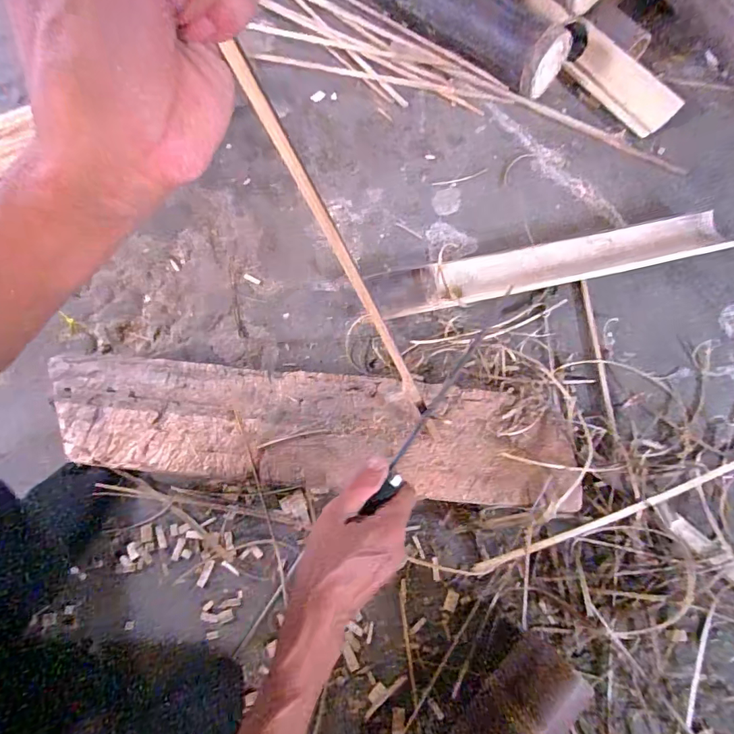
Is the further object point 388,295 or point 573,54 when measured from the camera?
point 573,54

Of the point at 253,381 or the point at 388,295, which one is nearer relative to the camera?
the point at 253,381

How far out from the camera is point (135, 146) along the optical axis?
6.74 inches

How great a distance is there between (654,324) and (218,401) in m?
0.521

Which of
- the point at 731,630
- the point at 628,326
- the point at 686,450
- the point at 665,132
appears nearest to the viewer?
the point at 731,630

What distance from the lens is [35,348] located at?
574 mm

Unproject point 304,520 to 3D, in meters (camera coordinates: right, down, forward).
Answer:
(-0.066, 0.163, 0.496)

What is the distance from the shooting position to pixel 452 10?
0.700m

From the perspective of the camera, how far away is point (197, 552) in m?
0.490

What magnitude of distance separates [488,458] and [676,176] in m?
0.498

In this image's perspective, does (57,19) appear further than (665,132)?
No

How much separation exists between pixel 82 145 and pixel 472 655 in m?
0.490

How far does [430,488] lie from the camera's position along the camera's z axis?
0.464 meters

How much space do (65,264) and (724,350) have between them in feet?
2.191

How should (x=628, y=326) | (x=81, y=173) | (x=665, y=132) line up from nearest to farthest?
1. (x=81, y=173)
2. (x=628, y=326)
3. (x=665, y=132)

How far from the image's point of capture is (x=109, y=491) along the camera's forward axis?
19.59 inches

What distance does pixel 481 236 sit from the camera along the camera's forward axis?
0.623 meters

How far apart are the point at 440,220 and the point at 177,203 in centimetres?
35.9

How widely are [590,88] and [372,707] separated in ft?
2.709

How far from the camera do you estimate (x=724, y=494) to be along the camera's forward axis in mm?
506

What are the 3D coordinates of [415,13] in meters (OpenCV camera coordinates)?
(0.075, -0.541, 0.726)

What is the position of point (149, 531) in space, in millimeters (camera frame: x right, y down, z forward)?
(-231, 176, 496)

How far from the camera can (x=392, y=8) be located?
73.3 centimetres
